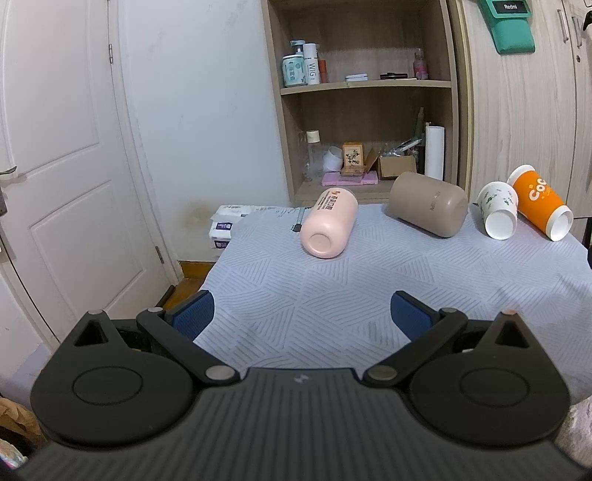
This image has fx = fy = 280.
1. What distance is the brown cup at 427,204 from the camera at? No need to be exact.
About 14 in.
2. How far from the camera would you say the pale patterned cloth is? No need to be exact.
About 12 in.
3. Range to the pink cup at 329,226? No need to be exact.
About 13 in.
4. Can you tell how far the white floral paper cup at 498,209 is from the camera? No need to be exact.
About 13 in.
5. Would the pink cup at 329,226 make it through a 4 in-wide passage? Return a boolean.
True
